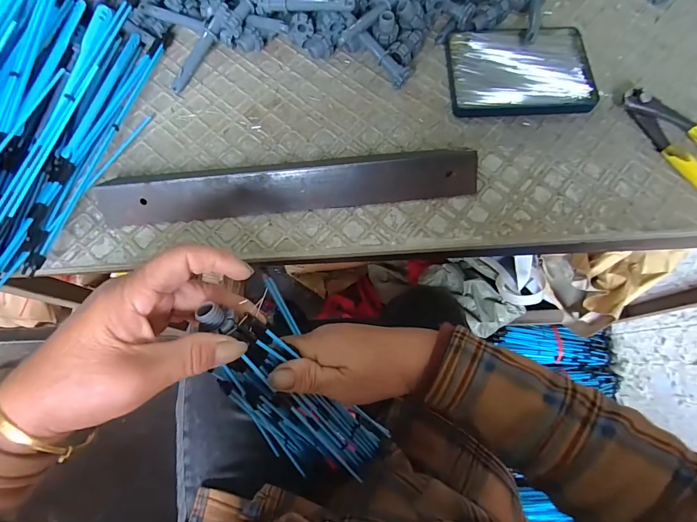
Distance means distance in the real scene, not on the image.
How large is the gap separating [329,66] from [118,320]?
0.30 meters

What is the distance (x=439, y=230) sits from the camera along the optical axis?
30.0 centimetres

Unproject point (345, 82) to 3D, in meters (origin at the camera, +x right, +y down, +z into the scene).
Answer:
(-0.003, -0.175, 0.351)

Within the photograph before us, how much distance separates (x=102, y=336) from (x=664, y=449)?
319 mm

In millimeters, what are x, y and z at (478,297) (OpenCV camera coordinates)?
(321, 89, 881)

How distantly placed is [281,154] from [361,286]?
2.395 feet

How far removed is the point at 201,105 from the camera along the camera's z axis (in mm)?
348

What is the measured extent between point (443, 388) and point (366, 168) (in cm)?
17.8

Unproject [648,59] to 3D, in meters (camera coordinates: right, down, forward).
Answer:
(0.292, -0.196, 0.347)

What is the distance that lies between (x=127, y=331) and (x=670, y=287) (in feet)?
3.23

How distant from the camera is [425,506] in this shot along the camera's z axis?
1.116ft

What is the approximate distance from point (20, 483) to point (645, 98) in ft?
1.71

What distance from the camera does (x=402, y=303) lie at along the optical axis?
1.799 feet

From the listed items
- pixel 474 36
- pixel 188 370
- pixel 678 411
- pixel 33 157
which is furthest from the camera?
pixel 678 411

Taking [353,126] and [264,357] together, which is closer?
[264,357]

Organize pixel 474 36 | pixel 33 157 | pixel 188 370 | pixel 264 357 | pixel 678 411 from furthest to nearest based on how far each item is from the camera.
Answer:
pixel 678 411, pixel 474 36, pixel 33 157, pixel 264 357, pixel 188 370

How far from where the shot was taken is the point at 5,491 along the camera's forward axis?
0.18 meters

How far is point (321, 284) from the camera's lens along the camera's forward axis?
1.05 meters

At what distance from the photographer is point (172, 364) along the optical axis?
191 mm

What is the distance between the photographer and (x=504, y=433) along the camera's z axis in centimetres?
23.5

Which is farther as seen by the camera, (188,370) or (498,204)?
(498,204)

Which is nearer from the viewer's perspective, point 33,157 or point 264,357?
point 264,357

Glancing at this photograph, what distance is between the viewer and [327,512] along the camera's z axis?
31.4 cm
